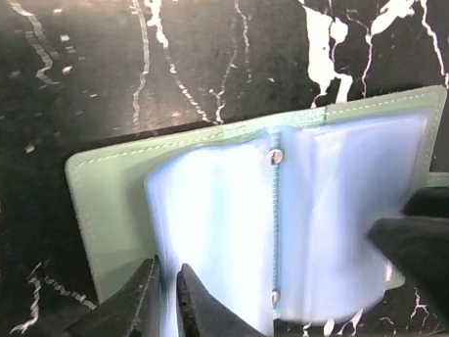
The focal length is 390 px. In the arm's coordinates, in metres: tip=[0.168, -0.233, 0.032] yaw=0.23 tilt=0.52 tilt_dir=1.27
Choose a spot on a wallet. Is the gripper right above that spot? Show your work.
Wallet: at (269, 202)
Going straight down, the gripper lands at: (164, 266)
Gap right in the picture ≈ 0.047 m
Gap up in the picture ≈ 0.020 m
Picture right, in the arm's axes = (cos(yaw), sin(yaw)) = (cos(0.23), sin(0.23)) = (0.974, 0.228)
Picture up, in the arm's axes = (-sin(yaw), cos(yaw)) = (-0.228, 0.974)
Move = gap right × picture right + gap up × picture up = 0.047 × (0.974, 0.228) + 0.020 × (-0.228, 0.974) = (0.041, 0.030) m
Goal = tip + move = (0.168, -0.233) + (0.041, 0.030) = (0.209, -0.203) m
Distance to move = √(0.041² + 0.030²) = 0.051 m
Lined up (within 0.02 m)? 0.051 ≥ 0.02, so no
